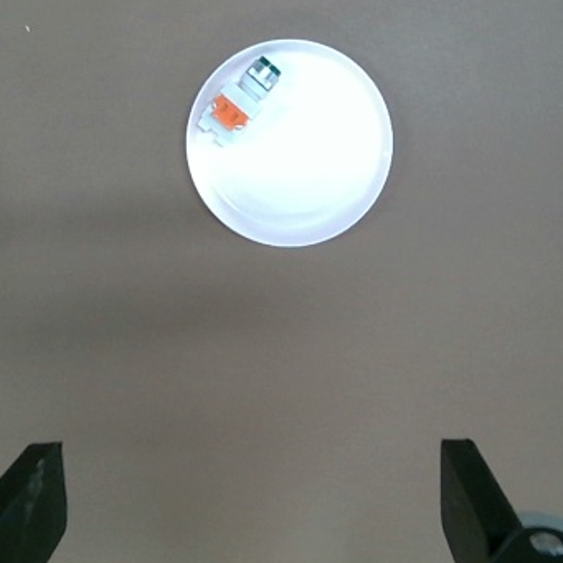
the white plate at (302, 172), width
=> Best guess: 7.3 inches.
I want to know how far the white plate at (302, 172) is from the camera.
=> 23.3 inches from the camera.
